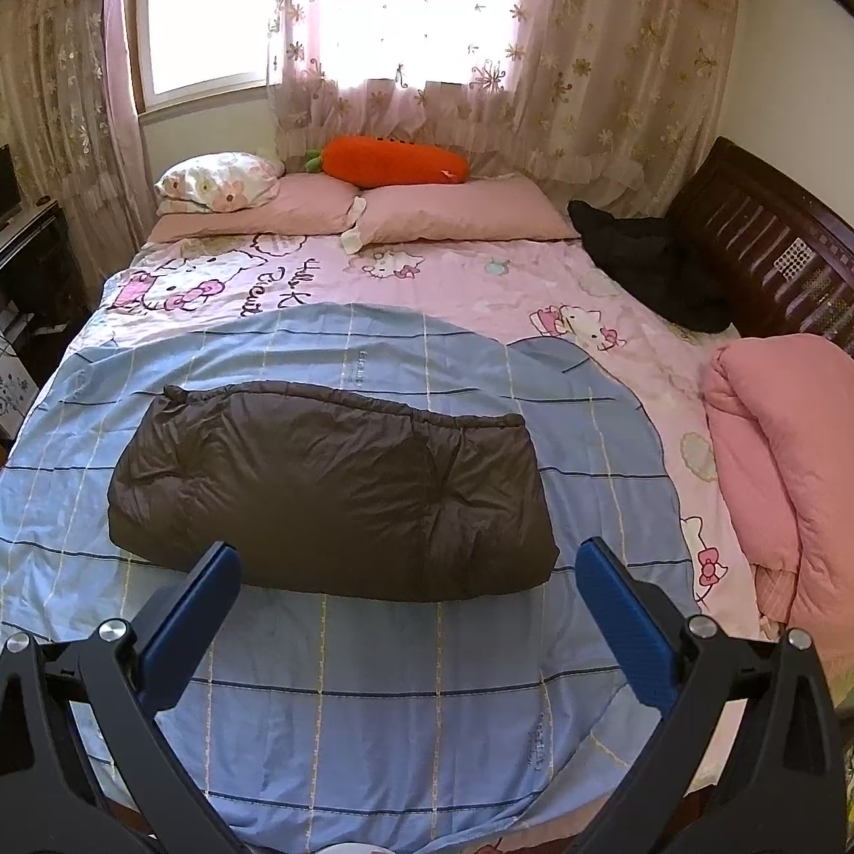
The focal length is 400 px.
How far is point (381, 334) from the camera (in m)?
0.771
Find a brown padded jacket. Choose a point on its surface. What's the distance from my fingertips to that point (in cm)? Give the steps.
Where the fingertips would meet: pixel (413, 541), depth: about 12.9 cm
Brown padded jacket: pixel (341, 493), depth: about 43.0 cm
Forward = object depth - fingertip depth = 43.0 - 12.9 = 30.1 cm
Right of the fingertips: about -7.6 cm
Down from the fingertips: about 3.2 cm
Total distance = sqrt(forward^2 + right^2 + down^2) = sqrt(30.1^2 + (-7.6)^2 + 3.2^2) = 31.2 cm
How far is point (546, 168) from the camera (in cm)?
112.3
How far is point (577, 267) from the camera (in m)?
0.971
